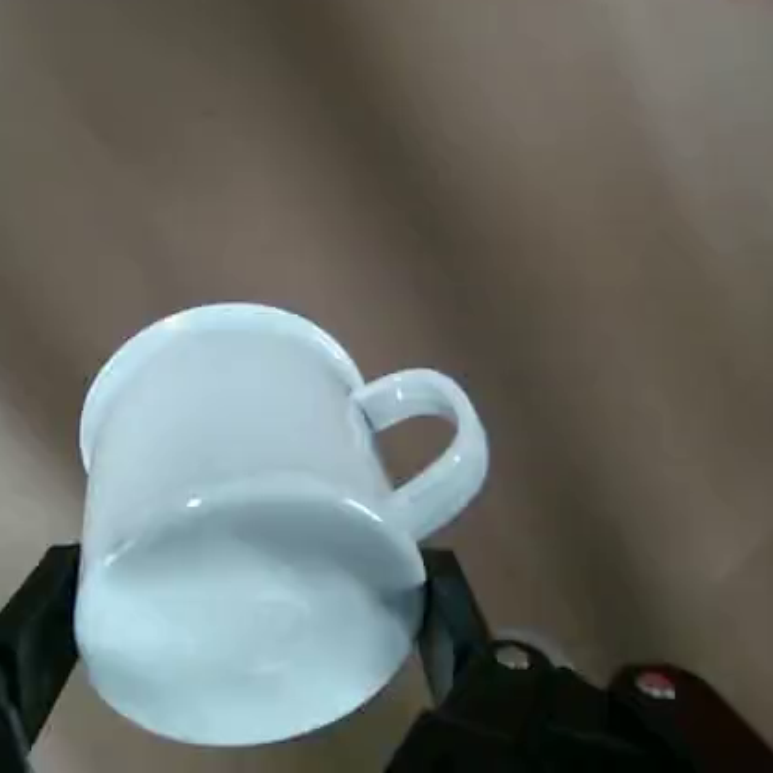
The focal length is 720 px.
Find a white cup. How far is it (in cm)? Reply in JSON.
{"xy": [250, 588], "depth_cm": 12.7}
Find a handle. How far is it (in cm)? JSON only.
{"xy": [441, 490], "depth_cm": 13.9}
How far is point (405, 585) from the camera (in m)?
0.130
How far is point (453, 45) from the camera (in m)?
0.455
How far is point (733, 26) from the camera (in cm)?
52.6
